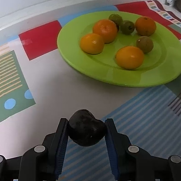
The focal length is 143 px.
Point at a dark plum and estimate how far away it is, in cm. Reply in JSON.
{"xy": [86, 130], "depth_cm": 9.9}
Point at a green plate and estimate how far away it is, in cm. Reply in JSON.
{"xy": [169, 68], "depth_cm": 17.6}
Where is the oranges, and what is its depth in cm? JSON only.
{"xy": [130, 57], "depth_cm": 17.2}
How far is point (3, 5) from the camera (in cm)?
20.2
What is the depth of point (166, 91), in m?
0.171
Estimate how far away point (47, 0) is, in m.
0.247
